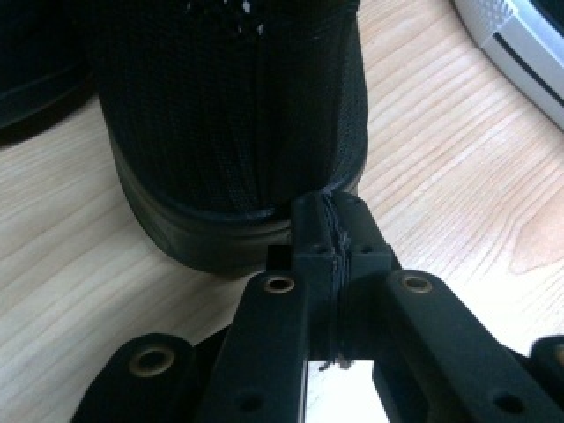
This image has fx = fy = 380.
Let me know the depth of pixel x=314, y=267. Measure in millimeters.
around 79 mm
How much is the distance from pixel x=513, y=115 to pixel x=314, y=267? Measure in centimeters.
around 18.0 cm
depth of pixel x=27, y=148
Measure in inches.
around 5.7 in
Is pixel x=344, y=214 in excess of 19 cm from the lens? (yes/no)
no
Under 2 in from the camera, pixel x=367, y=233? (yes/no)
no
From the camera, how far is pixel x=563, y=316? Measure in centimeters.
around 16.2 cm
